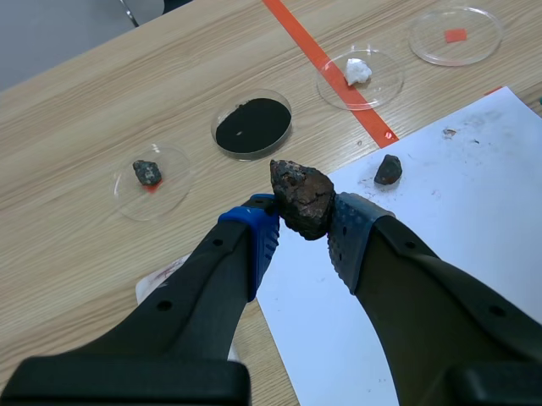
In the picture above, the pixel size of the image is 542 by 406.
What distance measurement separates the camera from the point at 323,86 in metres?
0.362

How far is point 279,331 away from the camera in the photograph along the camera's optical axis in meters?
0.256

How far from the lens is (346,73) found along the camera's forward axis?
348 millimetres

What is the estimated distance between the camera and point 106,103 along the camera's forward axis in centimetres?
42.8

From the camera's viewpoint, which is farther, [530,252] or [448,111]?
[448,111]

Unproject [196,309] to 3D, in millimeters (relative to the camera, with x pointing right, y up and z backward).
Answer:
(-18, -23, -77)

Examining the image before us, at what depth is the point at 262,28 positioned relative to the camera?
432 mm

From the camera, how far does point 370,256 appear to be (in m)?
0.117

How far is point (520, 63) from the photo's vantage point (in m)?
0.323

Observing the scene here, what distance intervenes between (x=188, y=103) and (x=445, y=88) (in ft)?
0.921

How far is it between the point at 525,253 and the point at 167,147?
0.345 metres

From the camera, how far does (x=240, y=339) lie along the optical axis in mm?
259

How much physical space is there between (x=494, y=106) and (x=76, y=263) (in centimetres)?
42.5

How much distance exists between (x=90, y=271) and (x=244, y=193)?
0.166 meters

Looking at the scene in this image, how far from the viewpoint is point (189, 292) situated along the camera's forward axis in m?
0.082

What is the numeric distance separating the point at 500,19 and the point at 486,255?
274 mm

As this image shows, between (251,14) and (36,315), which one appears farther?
(251,14)

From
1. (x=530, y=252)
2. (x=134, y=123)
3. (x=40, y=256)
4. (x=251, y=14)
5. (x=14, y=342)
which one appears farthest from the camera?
(x=251, y=14)

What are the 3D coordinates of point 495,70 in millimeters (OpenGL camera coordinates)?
(219, 137, -326)

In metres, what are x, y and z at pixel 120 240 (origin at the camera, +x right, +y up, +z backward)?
(-0.150, -0.031, -0.325)

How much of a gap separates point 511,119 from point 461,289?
0.291 m

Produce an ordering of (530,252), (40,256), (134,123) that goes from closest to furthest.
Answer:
(530,252) < (40,256) < (134,123)
